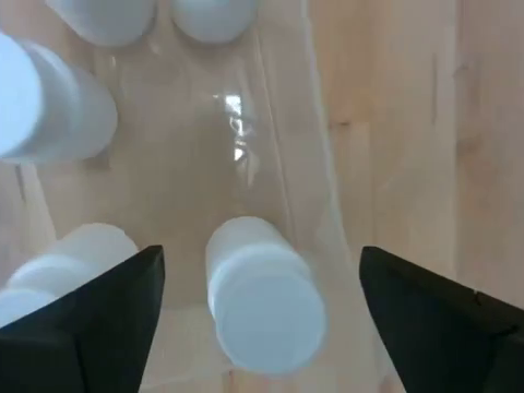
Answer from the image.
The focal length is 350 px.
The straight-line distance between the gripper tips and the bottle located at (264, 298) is 1.3 cm.
